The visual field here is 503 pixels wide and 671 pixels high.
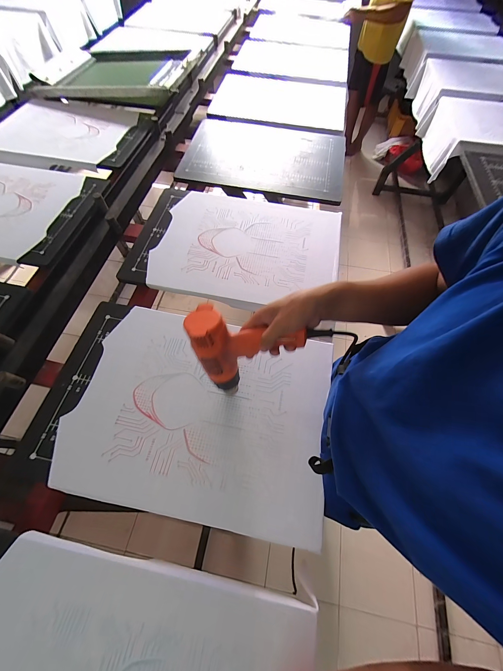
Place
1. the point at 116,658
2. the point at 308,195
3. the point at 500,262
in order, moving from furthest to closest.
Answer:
the point at 308,195
the point at 116,658
the point at 500,262

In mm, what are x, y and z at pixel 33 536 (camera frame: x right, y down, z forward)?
(-377, 347, 435)

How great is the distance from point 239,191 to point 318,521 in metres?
0.983

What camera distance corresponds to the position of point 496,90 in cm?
142.0

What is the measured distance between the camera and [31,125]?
1.074 metres

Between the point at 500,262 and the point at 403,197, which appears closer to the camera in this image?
the point at 500,262

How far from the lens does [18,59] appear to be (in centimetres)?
167.4

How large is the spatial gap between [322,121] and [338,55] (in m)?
0.379

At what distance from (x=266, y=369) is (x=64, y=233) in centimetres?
75.3

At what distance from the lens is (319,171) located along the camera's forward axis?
1.003 m

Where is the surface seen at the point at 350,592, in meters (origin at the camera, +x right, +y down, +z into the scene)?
(0.438, 1.133, 1.111)

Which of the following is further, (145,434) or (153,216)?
(153,216)

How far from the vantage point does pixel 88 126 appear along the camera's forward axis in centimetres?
109.9

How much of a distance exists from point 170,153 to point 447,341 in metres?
1.217

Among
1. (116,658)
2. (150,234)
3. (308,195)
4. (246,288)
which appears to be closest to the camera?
(116,658)

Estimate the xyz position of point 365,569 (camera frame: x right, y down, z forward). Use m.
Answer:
(0.534, 1.094, 1.178)

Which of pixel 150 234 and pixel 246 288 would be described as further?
pixel 150 234

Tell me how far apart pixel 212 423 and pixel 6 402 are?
1.644 feet

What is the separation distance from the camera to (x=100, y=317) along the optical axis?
2.081 feet

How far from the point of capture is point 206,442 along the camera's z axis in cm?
50.3

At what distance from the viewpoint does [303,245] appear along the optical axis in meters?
0.770

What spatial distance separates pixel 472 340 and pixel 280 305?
21.6cm

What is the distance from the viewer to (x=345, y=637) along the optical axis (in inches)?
38.74
